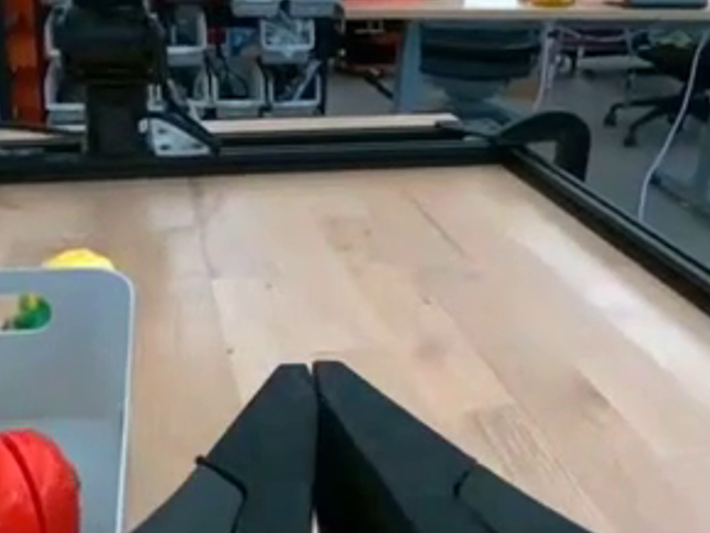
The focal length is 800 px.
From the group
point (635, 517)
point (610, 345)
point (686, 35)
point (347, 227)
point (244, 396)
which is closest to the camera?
point (635, 517)

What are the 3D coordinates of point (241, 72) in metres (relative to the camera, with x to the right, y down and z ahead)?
(-0.363, -0.614, 2.484)

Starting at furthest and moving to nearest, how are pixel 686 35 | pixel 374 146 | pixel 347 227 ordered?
1. pixel 686 35
2. pixel 374 146
3. pixel 347 227

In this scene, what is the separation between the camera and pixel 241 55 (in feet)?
8.080

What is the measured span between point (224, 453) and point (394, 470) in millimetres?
16

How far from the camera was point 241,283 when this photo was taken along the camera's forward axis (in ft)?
1.718

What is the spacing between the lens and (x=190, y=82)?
95.61 inches

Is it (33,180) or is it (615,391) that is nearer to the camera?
(615,391)

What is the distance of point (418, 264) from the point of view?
22.49 inches

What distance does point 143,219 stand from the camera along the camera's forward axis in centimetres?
60.9

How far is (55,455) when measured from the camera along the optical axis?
273mm

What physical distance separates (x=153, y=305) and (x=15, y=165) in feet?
0.897

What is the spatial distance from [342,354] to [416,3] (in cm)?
236.7

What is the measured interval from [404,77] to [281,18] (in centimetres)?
76.5

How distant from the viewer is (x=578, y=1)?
108.26 inches

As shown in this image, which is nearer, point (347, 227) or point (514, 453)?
point (514, 453)

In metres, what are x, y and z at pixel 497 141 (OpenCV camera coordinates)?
(0.131, -0.120, 0.787)

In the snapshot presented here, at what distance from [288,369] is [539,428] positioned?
323 mm

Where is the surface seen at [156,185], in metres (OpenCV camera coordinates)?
(-0.176, -0.071, 0.680)

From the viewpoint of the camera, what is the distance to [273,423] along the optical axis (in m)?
0.083

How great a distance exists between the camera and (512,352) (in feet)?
1.534

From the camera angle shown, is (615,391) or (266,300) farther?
(266,300)

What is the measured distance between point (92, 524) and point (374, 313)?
236mm
